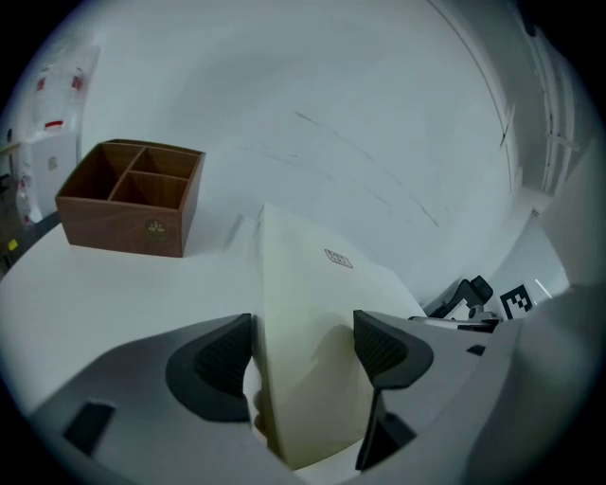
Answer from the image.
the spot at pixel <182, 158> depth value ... 17.5 cm.
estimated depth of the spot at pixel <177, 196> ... 16.7 cm.
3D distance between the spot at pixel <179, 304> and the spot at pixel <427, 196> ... 97.4 cm.
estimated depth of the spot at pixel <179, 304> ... 12.9 cm.
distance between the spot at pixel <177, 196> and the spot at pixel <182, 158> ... 7.3 cm.
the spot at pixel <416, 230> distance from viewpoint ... 70.3 cm.
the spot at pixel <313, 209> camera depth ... 56.5 cm.
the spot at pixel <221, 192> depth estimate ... 47.4 cm.
